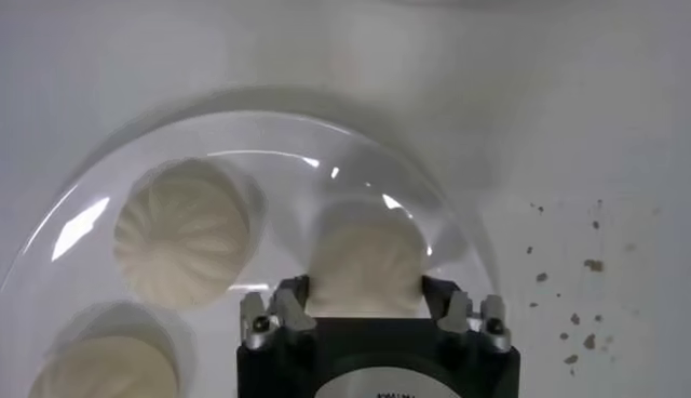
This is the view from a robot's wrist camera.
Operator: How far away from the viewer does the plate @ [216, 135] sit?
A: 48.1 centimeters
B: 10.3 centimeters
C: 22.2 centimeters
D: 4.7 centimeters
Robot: C: 22.2 centimeters
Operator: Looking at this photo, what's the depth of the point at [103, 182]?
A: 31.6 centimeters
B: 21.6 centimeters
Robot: B: 21.6 centimeters
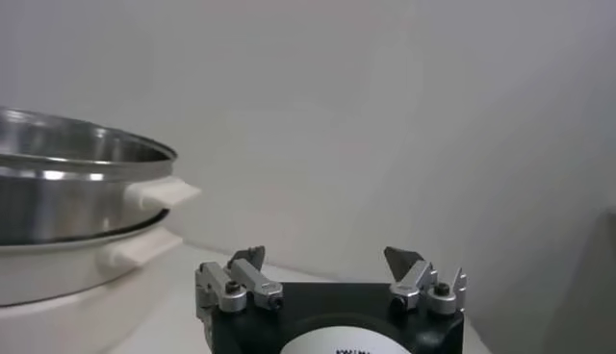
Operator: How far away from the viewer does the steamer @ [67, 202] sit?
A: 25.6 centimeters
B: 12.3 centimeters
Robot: A: 25.6 centimeters
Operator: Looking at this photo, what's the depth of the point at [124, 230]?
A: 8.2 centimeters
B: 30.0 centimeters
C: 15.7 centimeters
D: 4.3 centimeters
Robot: B: 30.0 centimeters
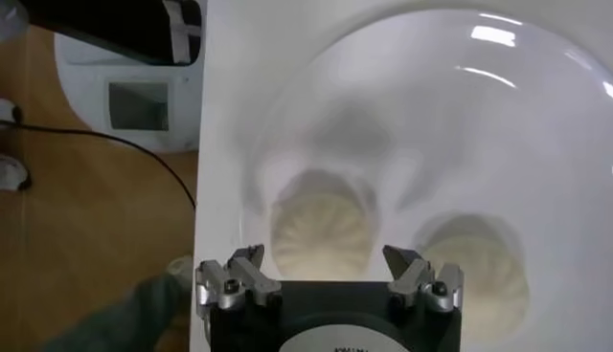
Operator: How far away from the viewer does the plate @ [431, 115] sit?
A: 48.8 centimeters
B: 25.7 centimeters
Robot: B: 25.7 centimeters
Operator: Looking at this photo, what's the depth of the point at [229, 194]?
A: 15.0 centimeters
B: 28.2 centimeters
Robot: B: 28.2 centimeters
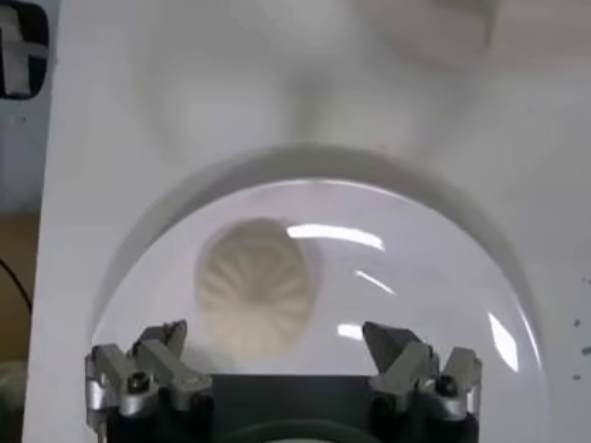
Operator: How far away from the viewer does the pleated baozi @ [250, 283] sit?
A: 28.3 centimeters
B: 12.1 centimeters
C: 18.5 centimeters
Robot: A: 28.3 centimeters
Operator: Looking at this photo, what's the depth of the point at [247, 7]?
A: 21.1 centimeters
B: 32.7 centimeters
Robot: B: 32.7 centimeters
